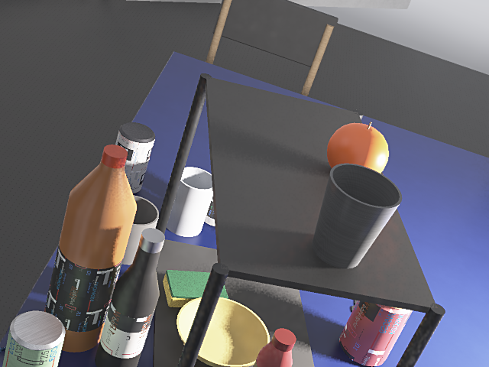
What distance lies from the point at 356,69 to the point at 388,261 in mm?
4065

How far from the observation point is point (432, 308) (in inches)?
34.40

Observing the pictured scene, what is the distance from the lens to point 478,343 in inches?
55.17

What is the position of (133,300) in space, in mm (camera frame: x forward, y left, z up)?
(1017, 144, -151)

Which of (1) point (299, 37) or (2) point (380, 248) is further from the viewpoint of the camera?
(1) point (299, 37)

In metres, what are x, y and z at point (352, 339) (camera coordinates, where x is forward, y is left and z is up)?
(1.248, -0.171, -0.248)

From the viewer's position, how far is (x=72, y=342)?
1.09 meters

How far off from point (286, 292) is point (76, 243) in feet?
1.49

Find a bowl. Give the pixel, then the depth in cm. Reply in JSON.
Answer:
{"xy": [226, 333], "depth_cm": 121.0}

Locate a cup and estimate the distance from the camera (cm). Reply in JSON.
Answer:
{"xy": [351, 216], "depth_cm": 83.9}

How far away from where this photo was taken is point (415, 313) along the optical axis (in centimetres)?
141.9

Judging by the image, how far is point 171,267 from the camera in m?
1.31

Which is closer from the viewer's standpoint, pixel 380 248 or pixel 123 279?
pixel 380 248

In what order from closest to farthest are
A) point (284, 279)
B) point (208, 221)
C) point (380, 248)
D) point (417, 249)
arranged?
1. point (284, 279)
2. point (380, 248)
3. point (208, 221)
4. point (417, 249)

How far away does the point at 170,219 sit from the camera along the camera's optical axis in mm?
1399

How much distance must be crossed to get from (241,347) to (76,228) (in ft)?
1.13

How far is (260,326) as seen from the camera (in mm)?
1208

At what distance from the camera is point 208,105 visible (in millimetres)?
1126

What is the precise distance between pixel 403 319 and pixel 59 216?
1.83 meters
